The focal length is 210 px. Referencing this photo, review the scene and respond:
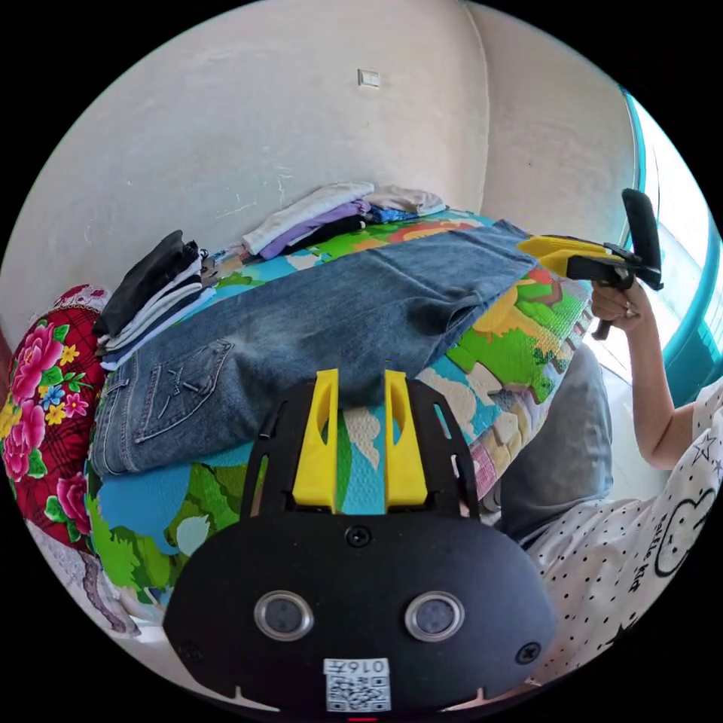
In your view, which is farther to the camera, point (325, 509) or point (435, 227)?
point (435, 227)

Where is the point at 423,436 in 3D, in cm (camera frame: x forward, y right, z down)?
(8.1, 2.4, 2.7)

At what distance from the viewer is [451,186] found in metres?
1.135

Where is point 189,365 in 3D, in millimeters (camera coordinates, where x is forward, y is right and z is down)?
(286, -294, -7)

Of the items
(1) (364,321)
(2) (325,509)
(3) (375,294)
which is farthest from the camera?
(3) (375,294)

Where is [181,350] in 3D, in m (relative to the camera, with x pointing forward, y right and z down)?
(0.343, -0.378, -0.040)

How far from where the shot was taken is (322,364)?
28.9 centimetres

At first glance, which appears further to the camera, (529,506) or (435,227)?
(435,227)

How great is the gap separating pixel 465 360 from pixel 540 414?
18.7 cm

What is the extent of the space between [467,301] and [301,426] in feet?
1.174

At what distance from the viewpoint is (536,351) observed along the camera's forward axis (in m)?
0.291

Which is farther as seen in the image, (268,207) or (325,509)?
(268,207)

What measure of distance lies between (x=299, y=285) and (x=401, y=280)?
23.3 centimetres

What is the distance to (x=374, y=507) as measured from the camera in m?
0.201

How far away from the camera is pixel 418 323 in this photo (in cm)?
33.2

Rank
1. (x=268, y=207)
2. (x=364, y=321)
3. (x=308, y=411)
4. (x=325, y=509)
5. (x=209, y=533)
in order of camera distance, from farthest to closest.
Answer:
(x=268, y=207) → (x=364, y=321) → (x=209, y=533) → (x=308, y=411) → (x=325, y=509)

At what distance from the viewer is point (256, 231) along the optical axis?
2.047 ft

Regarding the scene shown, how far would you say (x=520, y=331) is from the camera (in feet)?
1.048

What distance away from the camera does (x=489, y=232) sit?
61.2cm

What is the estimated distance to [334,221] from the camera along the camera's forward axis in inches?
25.54

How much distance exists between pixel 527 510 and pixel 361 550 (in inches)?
23.16

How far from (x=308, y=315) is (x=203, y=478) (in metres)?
0.325

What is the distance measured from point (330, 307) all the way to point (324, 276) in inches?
5.20
